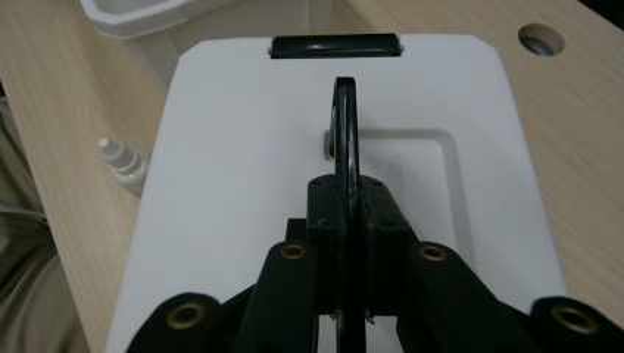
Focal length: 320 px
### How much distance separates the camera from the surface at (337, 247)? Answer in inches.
3.0 in

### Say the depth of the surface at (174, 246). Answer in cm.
15.2 cm

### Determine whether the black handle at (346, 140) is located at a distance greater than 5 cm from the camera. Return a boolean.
true

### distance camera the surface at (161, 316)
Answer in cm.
5.5 cm

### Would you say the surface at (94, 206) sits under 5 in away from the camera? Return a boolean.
false

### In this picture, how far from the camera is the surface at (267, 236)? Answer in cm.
15.2 cm

